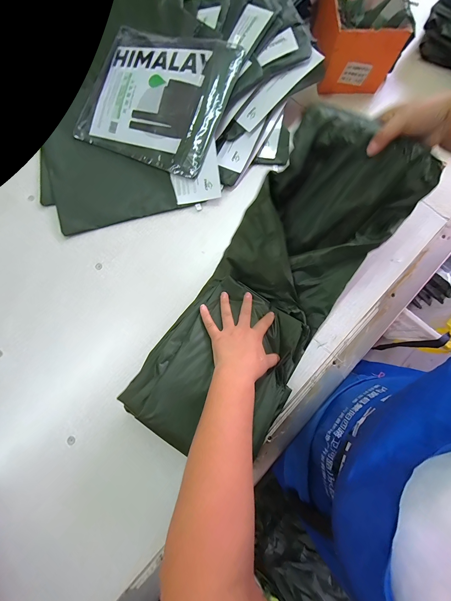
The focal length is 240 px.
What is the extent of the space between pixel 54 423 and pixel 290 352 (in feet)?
1.473

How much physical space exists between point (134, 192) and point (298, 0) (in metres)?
0.572

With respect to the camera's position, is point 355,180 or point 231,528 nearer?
point 231,528

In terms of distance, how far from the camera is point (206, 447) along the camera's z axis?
0.785 feet

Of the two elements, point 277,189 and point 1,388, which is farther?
point 1,388

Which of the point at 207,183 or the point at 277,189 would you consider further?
the point at 207,183

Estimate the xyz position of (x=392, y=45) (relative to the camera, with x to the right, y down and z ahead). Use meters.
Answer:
(0.351, -0.537, 0.496)

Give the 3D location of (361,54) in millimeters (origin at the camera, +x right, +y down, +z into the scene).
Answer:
(286, -518, 495)

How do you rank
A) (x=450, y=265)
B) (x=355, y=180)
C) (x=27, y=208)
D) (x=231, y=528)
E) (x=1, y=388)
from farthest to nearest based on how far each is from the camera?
(x=450, y=265) → (x=27, y=208) → (x=1, y=388) → (x=355, y=180) → (x=231, y=528)

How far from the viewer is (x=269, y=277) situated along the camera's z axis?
0.433 meters

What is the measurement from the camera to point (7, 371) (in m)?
0.453

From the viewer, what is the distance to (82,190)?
517mm

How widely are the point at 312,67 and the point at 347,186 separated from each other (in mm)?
311

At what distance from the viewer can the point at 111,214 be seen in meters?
0.506

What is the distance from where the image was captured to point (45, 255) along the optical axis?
19.45 inches

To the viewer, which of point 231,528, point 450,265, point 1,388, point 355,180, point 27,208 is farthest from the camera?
point 450,265

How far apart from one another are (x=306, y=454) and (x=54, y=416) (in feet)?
1.517

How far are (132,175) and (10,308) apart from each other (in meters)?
0.375

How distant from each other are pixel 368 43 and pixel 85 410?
35.94 inches

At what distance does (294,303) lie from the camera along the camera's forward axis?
1.486 ft

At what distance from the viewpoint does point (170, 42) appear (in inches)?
19.78

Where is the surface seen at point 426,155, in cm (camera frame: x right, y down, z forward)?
(27.6, -20.0, 32.3)

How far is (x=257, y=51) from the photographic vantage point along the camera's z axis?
474mm
